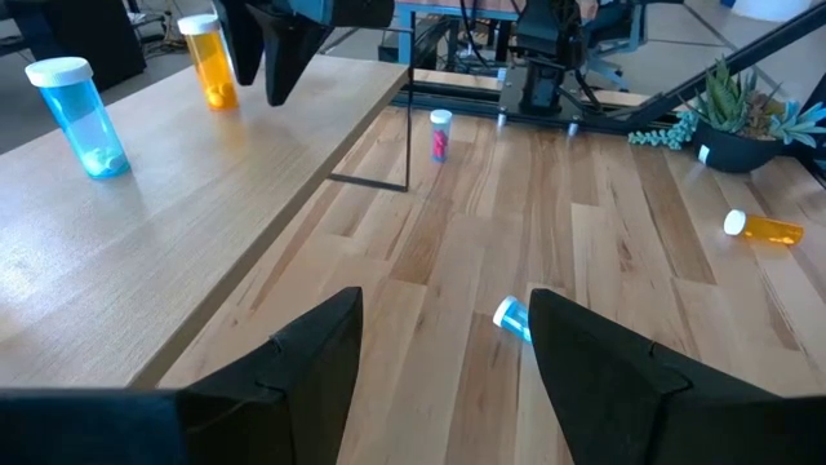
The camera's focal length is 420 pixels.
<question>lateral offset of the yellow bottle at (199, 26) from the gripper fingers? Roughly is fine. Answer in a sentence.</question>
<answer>For the fingers to line up with the yellow bottle at (199, 26), the hand should shift 161 millimetres left.</answer>
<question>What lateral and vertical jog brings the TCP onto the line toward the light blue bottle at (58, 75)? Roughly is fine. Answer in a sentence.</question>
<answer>To aim the arm at the light blue bottle at (58, 75), jog it 189 millimetres left and 60 millimetres up.</answer>
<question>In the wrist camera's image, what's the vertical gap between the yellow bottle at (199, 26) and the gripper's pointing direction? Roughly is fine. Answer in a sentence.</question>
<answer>Aligning the fingers with the yellow bottle at (199, 26), as seen in the wrist camera, takes a vertical move of 94 millimetres up.</answer>
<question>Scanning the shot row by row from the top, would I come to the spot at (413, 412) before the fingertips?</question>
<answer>No.</answer>
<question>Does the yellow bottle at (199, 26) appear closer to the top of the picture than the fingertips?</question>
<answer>Yes.</answer>
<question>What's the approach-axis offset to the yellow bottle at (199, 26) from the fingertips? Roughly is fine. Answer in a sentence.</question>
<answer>For the fingertips to be even with the yellow bottle at (199, 26), the arm must advance 222 millimetres.</answer>
